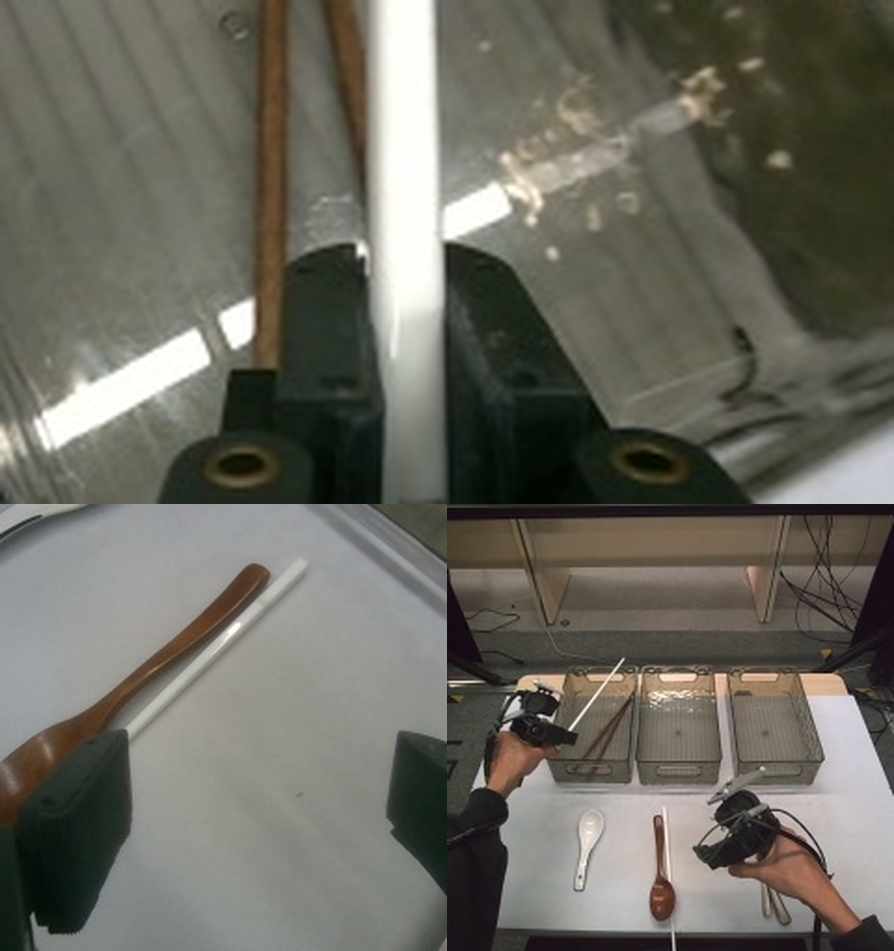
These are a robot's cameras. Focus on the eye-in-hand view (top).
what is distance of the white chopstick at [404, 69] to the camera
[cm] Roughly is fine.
10 centimeters
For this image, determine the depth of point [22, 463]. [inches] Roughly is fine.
7 inches
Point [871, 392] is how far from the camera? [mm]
225 millimeters
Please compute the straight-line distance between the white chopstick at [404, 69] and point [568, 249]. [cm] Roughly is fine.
12 centimeters
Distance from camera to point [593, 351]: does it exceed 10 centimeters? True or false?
true
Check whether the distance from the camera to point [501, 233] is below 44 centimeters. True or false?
true
